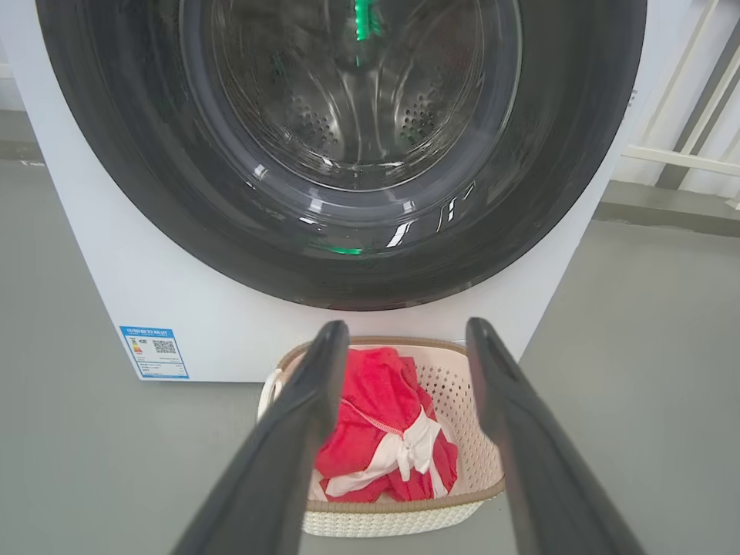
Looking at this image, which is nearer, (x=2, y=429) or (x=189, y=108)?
(x=189, y=108)

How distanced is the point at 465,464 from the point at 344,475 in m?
0.168

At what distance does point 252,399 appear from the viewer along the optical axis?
60.5 cm

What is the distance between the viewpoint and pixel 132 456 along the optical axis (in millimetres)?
524

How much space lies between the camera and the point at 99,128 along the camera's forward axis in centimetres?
33.1

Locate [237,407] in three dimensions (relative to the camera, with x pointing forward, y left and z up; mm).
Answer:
(593, 199, -197)

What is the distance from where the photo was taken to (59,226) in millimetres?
888

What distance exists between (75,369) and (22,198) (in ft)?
2.058

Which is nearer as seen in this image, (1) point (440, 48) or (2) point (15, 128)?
(1) point (440, 48)

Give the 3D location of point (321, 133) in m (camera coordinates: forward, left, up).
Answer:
(0.422, 0.054, 0.162)

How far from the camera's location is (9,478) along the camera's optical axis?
0.487 m

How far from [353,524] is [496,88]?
1.542ft

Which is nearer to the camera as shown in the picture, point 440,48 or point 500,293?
point 440,48

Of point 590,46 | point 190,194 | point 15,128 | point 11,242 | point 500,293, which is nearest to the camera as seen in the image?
point 590,46

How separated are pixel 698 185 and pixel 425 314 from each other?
5.293 ft

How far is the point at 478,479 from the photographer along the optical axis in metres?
0.468

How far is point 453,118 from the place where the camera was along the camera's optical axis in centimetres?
39.2

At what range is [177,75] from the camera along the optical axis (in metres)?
0.346

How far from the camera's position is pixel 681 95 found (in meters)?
1.154

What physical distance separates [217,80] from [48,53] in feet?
0.424

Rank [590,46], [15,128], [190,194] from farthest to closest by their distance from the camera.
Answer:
1. [15,128]
2. [190,194]
3. [590,46]

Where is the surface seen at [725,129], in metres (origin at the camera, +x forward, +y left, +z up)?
(1.217, -1.320, 0.550)

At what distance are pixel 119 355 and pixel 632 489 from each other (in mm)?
836
